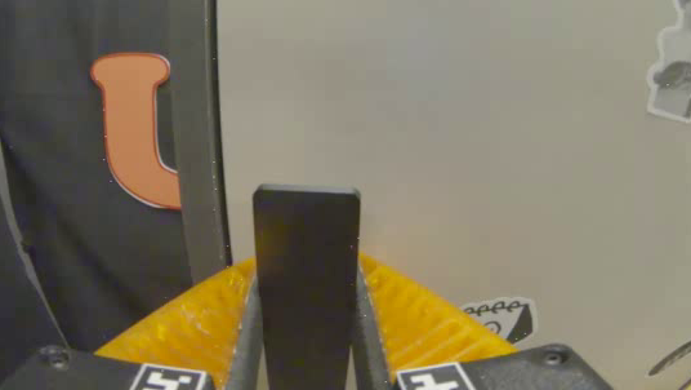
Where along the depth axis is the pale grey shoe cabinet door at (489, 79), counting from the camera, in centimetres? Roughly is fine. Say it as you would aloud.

fifteen centimetres

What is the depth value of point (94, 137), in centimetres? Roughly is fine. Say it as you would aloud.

sixty-eight centimetres

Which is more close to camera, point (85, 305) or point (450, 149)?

point (450, 149)

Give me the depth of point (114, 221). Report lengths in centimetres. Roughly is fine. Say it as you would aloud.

seventy-four centimetres

